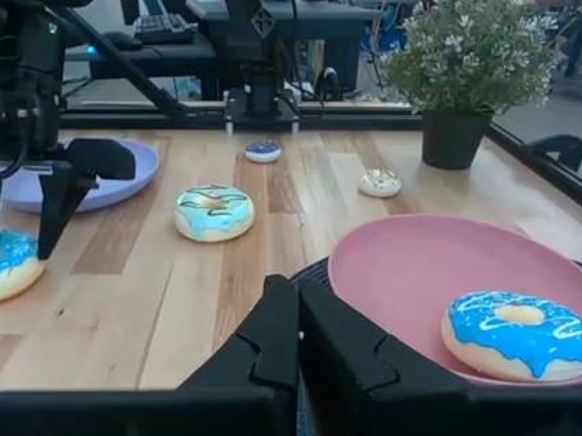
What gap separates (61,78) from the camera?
1.178 ft

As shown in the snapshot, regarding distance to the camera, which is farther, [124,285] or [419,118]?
[419,118]

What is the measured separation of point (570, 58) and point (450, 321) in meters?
4.447

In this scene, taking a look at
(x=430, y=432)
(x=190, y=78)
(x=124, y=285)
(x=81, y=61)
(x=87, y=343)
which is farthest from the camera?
(x=190, y=78)

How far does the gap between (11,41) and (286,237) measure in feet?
0.941

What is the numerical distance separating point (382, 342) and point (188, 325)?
0.270 meters

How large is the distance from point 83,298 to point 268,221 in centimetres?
19.7

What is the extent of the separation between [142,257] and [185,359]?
13.5 centimetres

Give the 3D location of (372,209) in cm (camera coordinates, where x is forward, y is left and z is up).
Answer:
(50.1, -8.9, 1.0)

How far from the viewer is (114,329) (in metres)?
0.311

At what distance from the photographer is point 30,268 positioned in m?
0.343

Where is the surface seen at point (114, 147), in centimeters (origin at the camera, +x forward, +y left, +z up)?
(34.1, 14.0, 5.6)

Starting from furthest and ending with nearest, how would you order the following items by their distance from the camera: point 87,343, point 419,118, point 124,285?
point 419,118 > point 124,285 > point 87,343

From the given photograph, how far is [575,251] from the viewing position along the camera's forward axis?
444mm

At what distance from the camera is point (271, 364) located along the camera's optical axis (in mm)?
65

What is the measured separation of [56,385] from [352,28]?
1.067m

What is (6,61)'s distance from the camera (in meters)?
0.326

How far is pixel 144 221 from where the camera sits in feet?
1.478

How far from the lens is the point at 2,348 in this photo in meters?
0.289

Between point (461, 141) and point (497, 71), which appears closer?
point (497, 71)

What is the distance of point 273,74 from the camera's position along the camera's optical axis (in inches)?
27.41

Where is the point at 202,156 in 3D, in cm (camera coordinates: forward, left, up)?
(61.7, 12.5, 8.6)
